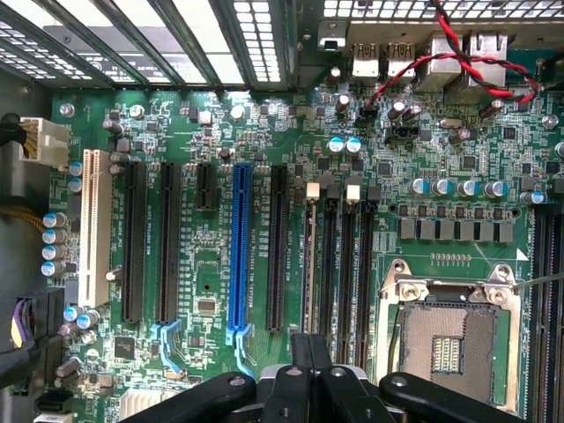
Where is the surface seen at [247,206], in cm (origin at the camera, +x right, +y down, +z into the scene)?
(-1.9, -0.5, 18.9)

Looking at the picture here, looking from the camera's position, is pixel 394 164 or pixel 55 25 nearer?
pixel 55 25

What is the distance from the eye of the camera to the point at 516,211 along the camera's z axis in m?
0.19

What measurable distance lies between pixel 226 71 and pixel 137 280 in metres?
0.12

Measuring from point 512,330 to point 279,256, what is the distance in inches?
5.25

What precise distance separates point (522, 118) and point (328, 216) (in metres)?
0.12

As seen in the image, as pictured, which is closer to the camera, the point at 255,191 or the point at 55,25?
the point at 55,25

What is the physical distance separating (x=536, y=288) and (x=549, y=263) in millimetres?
15

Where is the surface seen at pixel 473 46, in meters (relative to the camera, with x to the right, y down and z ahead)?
(0.089, -0.079, 0.159)

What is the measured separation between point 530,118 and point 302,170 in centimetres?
12.8

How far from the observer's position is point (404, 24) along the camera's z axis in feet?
0.51

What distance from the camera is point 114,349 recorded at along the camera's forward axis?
0.20 m

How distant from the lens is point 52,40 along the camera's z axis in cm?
14.7

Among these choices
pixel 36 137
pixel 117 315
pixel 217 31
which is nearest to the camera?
pixel 217 31

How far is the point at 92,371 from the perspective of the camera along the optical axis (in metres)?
0.20

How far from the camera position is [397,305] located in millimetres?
191

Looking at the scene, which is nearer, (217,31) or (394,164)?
(217,31)

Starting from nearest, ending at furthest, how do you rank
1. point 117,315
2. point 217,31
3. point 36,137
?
point 217,31 < point 36,137 < point 117,315

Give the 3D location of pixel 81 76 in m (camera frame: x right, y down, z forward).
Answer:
(-0.107, -0.075, 0.183)

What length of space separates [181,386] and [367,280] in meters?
0.12

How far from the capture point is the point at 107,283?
19.7 centimetres

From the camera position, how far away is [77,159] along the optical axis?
200 mm

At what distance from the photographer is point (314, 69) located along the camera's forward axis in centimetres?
19.4
